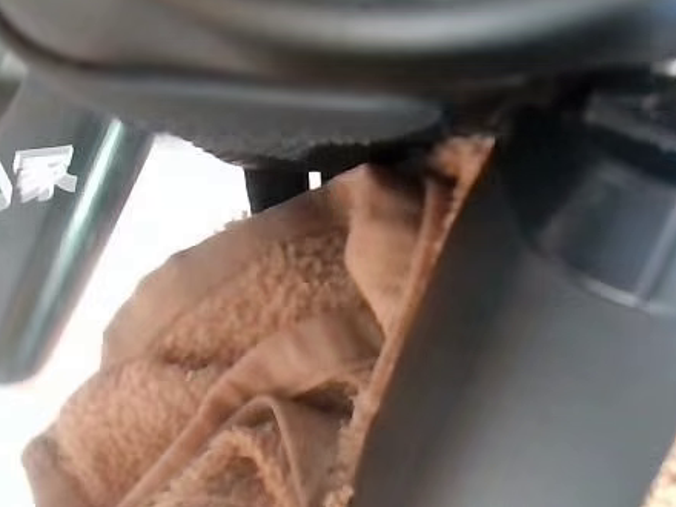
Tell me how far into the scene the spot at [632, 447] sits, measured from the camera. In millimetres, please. 56 millimetres.
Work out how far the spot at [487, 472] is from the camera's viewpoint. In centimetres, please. 5.9 centimetres.
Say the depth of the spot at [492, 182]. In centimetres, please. 6.1 centimetres.
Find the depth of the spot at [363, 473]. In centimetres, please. 7.3 centimetres.
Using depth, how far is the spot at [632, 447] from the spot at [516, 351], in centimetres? 2.0 centimetres.
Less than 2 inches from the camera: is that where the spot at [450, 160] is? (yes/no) No.
